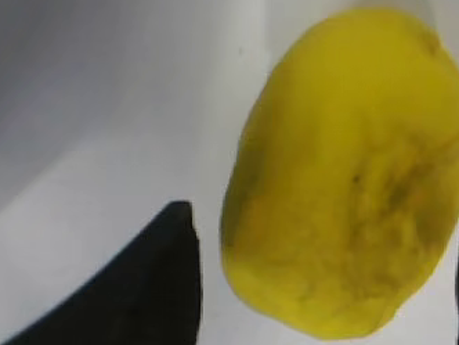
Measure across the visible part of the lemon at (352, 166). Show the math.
Physical span: about 6.4 cm
Opposite edges: (290, 325), (412, 17)
Span in the image = sqrt((412 - 290)^2 + (325 - 17)^2) = 331 px
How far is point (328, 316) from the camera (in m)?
0.12
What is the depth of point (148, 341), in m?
0.09
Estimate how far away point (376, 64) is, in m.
0.12
